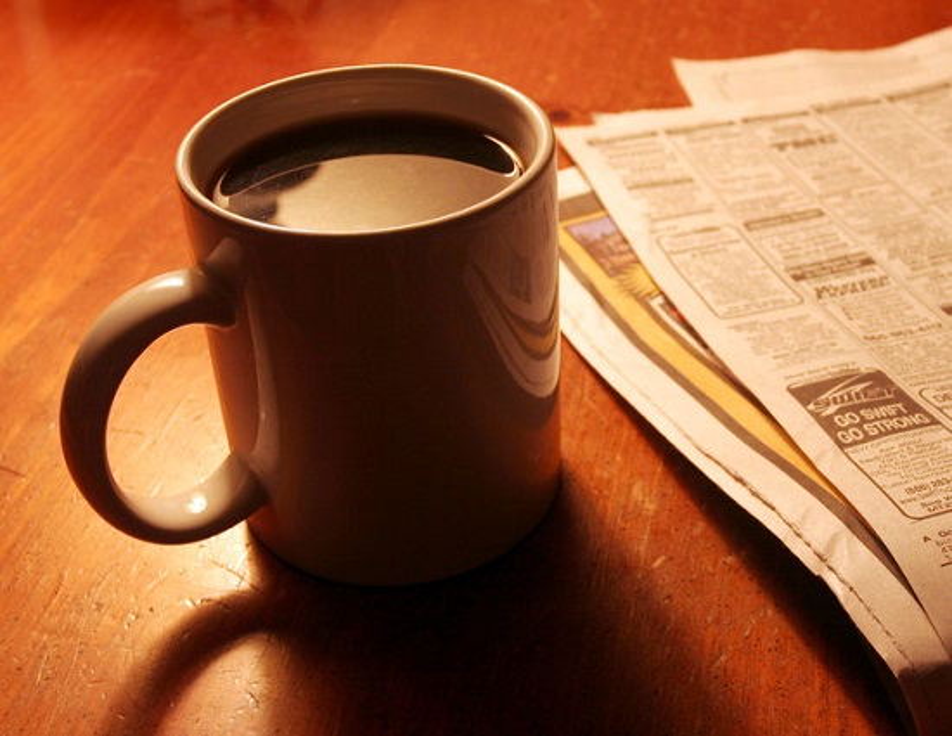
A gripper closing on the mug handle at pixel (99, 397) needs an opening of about 1.5 inches.
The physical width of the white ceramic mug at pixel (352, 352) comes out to 3.7 inches.
